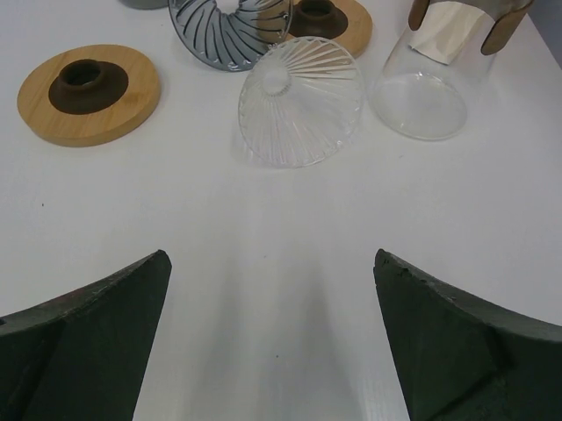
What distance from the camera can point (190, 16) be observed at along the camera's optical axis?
31.4 centimetres

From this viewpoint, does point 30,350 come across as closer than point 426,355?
Yes

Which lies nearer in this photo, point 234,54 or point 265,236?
point 265,236

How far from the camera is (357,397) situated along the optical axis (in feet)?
0.640

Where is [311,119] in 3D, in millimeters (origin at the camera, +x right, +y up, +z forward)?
(27, 83, 303)

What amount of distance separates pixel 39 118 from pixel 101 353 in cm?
27.6

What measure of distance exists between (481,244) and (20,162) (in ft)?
1.190

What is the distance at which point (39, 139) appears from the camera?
0.290 meters

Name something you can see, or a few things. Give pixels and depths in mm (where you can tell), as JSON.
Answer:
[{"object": "pale paper", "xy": [452, 26], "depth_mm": 329}, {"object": "grey ribbed dripper", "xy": [230, 32], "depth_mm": 343}, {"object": "glass carafe", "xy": [420, 100]}]

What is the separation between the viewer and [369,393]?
19.6cm

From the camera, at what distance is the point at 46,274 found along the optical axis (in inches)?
9.03

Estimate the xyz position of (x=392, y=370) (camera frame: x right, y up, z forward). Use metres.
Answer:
(0.066, -0.093, 0.203)

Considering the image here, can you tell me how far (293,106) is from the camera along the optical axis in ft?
0.991

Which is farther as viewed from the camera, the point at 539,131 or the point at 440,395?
the point at 539,131

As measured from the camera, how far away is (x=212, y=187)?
0.874ft

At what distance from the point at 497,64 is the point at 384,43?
0.116 m

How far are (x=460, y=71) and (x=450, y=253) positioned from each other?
20.6 centimetres

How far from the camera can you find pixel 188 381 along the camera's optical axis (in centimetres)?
19.9
